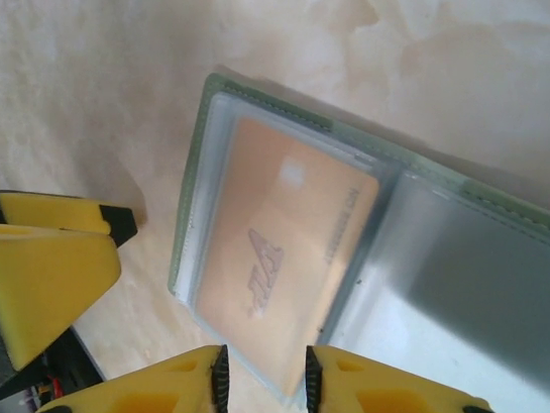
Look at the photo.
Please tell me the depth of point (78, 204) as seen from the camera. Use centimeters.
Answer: 18.9 centimeters
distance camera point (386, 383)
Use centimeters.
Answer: 7.1 centimeters
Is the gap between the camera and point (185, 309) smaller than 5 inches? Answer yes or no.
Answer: No
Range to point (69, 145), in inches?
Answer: 9.8 inches
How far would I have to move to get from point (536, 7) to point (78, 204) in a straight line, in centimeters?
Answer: 18.7 centimeters
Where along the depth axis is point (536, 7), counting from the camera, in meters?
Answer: 0.090 meters
